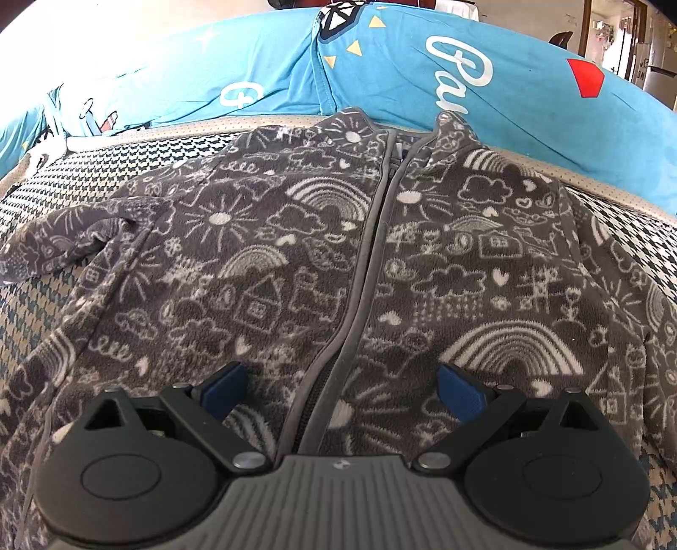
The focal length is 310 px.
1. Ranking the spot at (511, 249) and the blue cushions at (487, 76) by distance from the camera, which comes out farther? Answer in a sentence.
Comparing the spot at (511, 249) with the blue cushions at (487, 76), the object at greater depth is the blue cushions at (487, 76).
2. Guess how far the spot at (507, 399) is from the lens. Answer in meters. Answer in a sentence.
Relative to the camera, the spot at (507, 399) sits at a depth of 0.077m.
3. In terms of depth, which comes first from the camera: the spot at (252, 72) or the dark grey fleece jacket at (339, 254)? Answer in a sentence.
Checking the spot at (252, 72) against the dark grey fleece jacket at (339, 254), the one with less depth is the dark grey fleece jacket at (339, 254).
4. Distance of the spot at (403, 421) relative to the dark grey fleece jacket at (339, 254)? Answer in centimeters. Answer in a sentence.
Taking depth into account, the dark grey fleece jacket at (339, 254) and the spot at (403, 421) are 11.2cm apart.
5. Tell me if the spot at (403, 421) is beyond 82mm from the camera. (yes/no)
Yes
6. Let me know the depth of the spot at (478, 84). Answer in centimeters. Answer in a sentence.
The distance between the lens and the spot at (478, 84) is 29.2cm.
